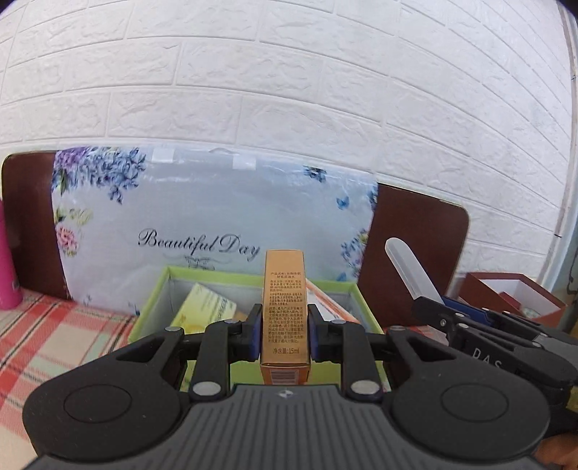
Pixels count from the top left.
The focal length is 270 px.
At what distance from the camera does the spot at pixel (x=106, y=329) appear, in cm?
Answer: 32.0 cm
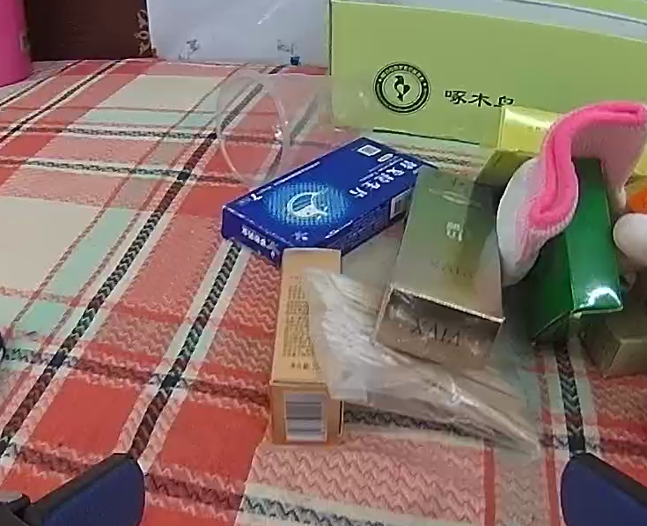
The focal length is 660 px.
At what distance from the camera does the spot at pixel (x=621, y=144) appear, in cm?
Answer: 20.5 cm
